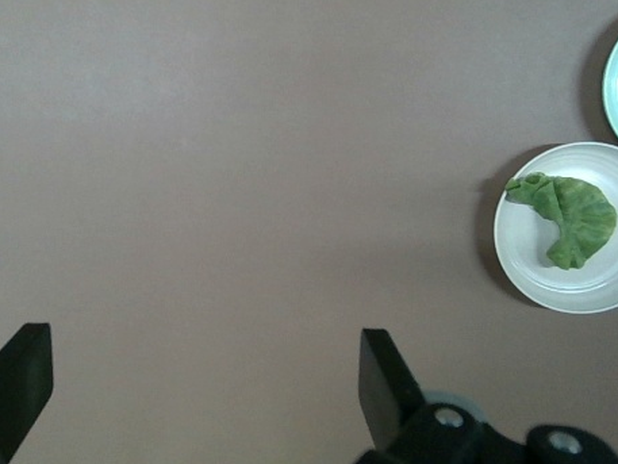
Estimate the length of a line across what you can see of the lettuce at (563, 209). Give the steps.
Actual span ≈ 11.2 cm
Endpoints: (537, 172), (595, 252)
Span in the image = √((595 - 537)² + (252 - 172)²) = 99 px
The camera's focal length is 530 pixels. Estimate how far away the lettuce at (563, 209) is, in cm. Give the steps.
Distance = focal length · actual span / span in the image = 530 · 11.2 / 99 = 60.0 cm
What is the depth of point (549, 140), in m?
0.612
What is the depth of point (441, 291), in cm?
63.4
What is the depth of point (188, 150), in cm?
64.5
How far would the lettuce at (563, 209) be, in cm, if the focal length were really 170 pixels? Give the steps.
Distance = focal length · actual span / span in the image = 170 · 11.2 / 99 = 19.2 cm
